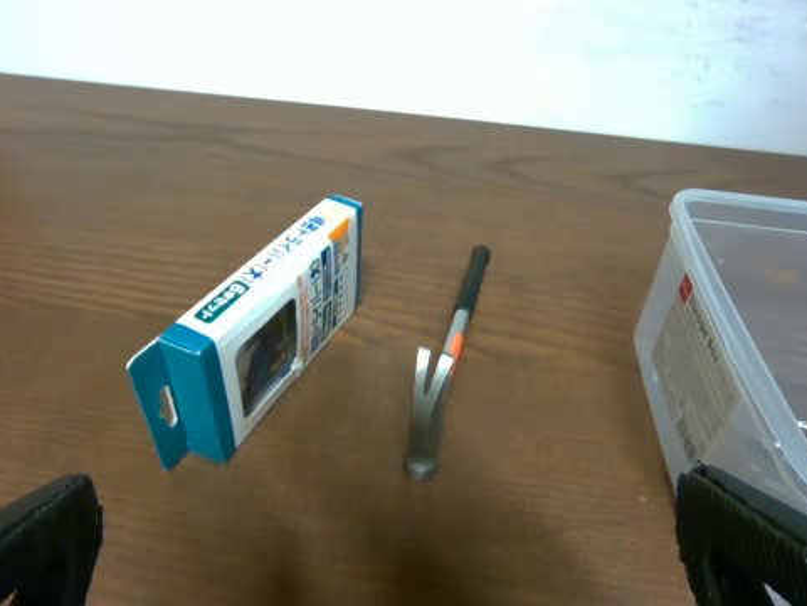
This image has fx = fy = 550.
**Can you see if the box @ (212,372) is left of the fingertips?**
Yes

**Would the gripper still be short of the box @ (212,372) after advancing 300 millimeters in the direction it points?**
No

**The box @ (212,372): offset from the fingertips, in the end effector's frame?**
Left by 79 millimeters, down by 52 millimeters, forward by 118 millimeters

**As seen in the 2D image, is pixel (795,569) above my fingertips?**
No

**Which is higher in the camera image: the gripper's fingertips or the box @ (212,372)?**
The box @ (212,372)

